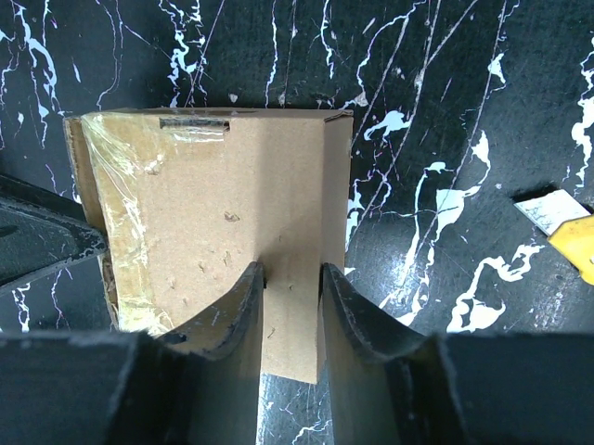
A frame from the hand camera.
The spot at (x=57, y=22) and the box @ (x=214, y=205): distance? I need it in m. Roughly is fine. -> Approximately 0.16 metres.
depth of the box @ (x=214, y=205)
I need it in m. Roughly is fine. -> Looks like 0.14 metres.
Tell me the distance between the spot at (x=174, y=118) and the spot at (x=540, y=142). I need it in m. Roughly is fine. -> I'd say 0.15 metres.
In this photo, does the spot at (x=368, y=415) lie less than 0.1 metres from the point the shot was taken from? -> yes
